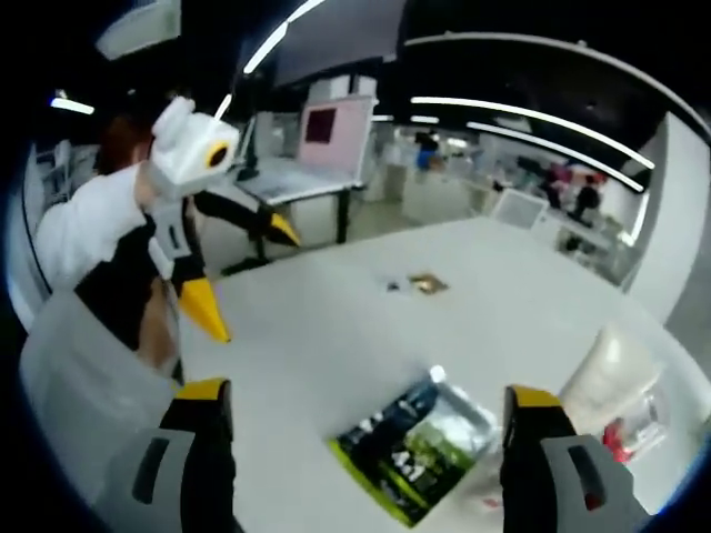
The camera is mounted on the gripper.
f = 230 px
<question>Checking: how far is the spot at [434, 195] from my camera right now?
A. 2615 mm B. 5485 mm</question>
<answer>A</answer>
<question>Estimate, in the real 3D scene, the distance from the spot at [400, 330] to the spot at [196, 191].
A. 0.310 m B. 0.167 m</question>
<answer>A</answer>
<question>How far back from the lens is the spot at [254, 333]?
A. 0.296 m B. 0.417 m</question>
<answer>A</answer>
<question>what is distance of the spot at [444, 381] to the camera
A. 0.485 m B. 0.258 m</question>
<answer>B</answer>
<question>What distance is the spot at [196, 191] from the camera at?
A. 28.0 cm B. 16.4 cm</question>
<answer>B</answer>
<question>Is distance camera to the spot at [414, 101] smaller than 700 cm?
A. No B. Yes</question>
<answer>B</answer>
